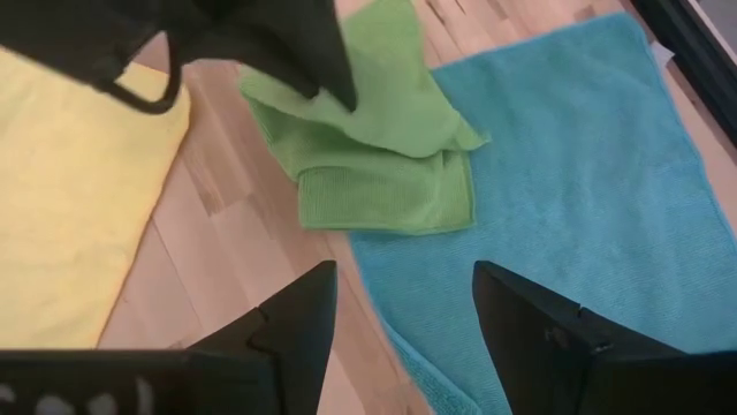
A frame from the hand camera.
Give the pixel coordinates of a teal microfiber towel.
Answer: (576,173)
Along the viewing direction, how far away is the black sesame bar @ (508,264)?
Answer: not in the image
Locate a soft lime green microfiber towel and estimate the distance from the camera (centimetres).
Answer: (380,163), 28.0 centimeters
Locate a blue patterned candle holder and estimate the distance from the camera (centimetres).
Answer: not in this picture
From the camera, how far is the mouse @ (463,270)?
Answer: mouse not found
